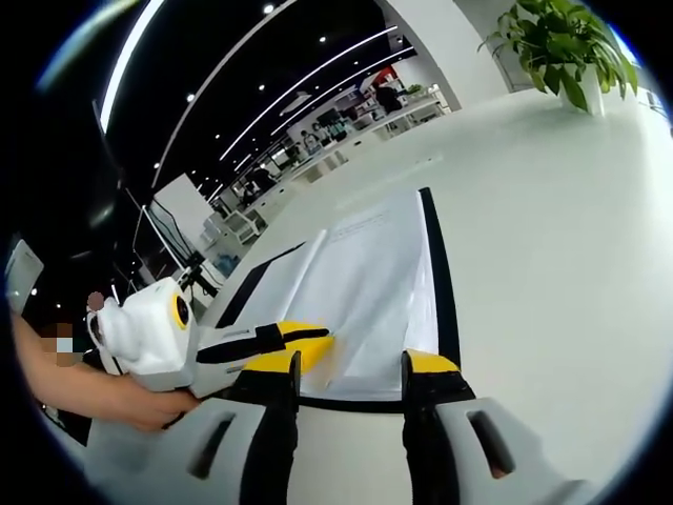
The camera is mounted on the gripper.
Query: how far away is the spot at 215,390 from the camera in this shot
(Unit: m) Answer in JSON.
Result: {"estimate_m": 0.122}
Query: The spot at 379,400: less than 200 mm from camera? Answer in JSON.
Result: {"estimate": true}
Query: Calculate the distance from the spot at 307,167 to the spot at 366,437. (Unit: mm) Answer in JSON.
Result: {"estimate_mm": 2806}
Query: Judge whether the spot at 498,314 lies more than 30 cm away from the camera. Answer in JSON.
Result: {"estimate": false}
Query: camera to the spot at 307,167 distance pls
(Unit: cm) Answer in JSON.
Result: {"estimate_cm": 258.4}
